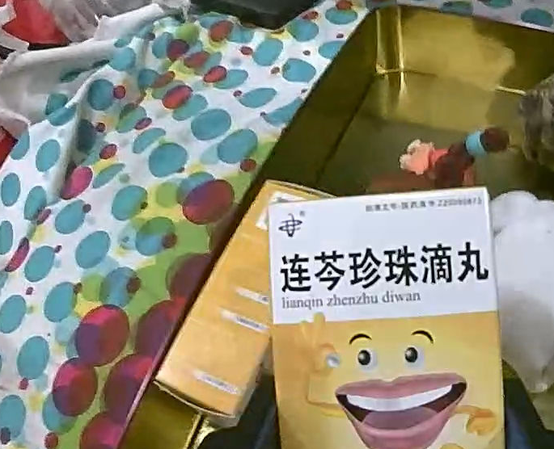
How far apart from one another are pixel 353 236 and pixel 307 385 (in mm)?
33

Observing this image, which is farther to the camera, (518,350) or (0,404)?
(0,404)

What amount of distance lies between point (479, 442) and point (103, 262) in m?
0.219

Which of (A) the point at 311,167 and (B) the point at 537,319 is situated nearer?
(B) the point at 537,319

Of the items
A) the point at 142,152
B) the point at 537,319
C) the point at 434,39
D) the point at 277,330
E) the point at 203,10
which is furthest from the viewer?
the point at 203,10

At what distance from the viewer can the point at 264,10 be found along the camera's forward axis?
34.2cm

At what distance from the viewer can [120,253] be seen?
10.24 inches

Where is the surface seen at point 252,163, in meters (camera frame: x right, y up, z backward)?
(-0.014, 0.033, -0.273)

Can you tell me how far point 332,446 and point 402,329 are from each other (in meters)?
0.029

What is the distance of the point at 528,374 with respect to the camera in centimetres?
14.3

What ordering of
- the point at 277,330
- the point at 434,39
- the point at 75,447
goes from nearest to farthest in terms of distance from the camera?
the point at 277,330
the point at 75,447
the point at 434,39

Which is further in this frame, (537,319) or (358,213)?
(537,319)

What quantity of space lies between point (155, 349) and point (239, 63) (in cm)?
20.3

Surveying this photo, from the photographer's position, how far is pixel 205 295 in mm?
163

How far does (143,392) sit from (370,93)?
0.204 m

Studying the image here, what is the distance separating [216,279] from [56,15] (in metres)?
0.351

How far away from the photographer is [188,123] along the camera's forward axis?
30.3 centimetres

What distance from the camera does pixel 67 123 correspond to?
0.329 meters

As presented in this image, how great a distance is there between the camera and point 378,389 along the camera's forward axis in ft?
0.317

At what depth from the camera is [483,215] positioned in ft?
0.320

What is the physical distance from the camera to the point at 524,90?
0.251 meters

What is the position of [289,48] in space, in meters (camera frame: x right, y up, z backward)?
(0.004, 0.121, -0.328)

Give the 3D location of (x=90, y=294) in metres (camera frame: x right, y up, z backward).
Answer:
(-0.101, -0.035, -0.249)
